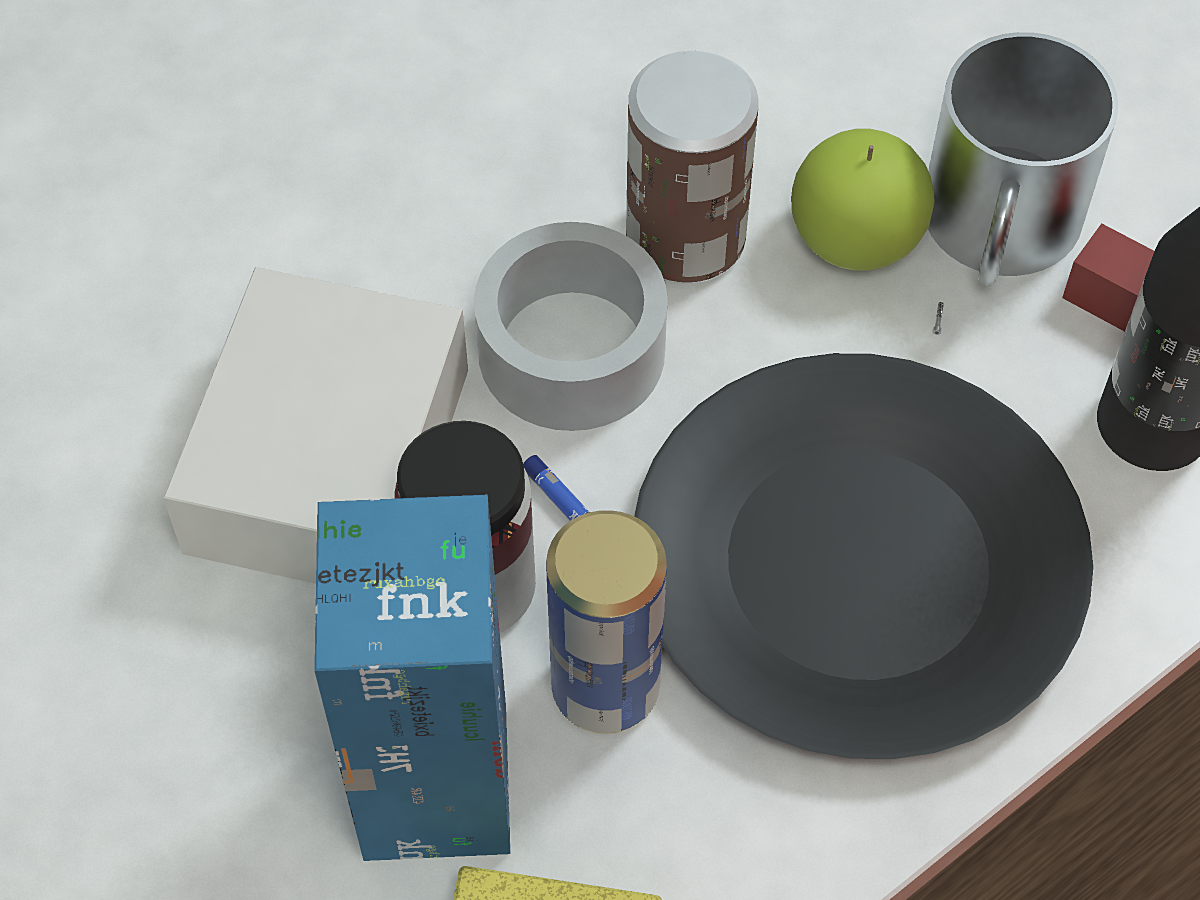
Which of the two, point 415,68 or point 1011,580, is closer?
point 1011,580

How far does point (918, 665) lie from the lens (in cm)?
108.9

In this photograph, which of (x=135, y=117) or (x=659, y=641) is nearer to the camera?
(x=659, y=641)

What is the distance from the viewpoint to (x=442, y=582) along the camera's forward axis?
88.1 centimetres

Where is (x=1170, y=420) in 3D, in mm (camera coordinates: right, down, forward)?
(285, -15, 1109)

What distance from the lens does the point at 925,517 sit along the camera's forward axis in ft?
3.714

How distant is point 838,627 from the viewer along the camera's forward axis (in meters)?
1.100

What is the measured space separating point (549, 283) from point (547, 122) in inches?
4.76

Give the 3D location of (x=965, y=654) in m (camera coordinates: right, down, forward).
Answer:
(0.179, 0.100, 1.090)

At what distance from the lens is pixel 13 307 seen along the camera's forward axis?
3.947 feet

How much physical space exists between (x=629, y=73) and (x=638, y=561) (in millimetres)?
413

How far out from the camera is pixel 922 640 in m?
1.096

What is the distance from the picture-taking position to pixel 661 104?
3.671 ft

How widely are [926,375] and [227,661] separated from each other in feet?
1.269

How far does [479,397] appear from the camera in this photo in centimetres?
117.4

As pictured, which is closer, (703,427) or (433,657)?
(433,657)

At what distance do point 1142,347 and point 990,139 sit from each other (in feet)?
0.701
